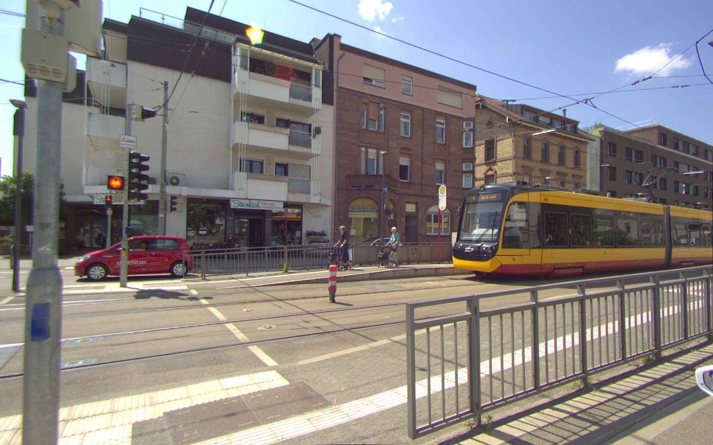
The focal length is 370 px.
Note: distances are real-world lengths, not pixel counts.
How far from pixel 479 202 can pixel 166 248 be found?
37.5 ft

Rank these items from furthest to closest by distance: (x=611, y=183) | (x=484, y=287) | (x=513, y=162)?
(x=611, y=183) → (x=513, y=162) → (x=484, y=287)

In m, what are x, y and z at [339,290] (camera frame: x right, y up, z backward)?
(-0.52, -1.68, -9.76)

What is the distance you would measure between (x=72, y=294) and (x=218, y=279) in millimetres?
3620

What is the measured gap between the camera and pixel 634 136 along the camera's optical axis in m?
49.4

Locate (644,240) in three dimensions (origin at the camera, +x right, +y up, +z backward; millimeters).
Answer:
(14409, -719, -18449)

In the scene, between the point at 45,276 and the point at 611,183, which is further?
the point at 611,183

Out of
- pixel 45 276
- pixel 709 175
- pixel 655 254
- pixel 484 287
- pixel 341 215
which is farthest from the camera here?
pixel 709 175

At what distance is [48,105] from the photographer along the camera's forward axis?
6.71ft

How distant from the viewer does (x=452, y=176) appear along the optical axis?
103ft

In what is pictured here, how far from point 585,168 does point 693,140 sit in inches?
1359

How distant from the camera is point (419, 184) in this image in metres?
29.6

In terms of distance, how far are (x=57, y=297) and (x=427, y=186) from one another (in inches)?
1008

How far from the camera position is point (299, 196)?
22284 millimetres

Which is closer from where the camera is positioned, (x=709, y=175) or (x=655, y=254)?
(x=655, y=254)

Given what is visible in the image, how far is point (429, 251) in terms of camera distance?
17183 mm

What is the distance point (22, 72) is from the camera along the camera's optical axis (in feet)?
6.39

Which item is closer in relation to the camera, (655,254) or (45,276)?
(45,276)

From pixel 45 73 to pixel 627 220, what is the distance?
20.6 metres

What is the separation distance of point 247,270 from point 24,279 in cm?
660

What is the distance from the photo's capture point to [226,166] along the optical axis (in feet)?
71.4

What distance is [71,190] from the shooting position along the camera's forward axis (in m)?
25.8

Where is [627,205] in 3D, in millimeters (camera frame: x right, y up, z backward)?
(12366, 852, -16841)
